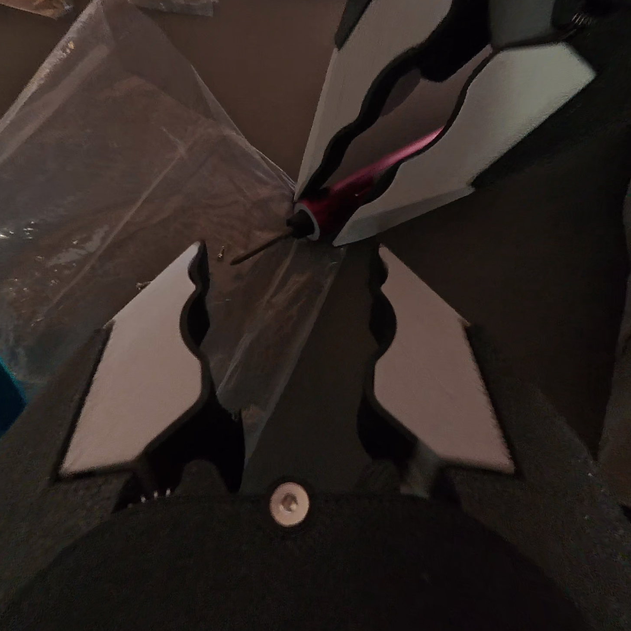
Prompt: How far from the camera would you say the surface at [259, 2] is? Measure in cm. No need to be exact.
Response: Its depth is about 17 cm.

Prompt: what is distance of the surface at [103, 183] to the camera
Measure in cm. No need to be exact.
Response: Roughly 14 cm.

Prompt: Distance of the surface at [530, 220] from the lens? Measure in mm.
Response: That's 214 mm.

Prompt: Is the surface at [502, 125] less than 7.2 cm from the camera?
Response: nope

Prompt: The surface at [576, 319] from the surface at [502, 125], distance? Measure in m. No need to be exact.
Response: Somewhere around 0.16 m.

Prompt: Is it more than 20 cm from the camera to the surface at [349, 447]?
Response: nope

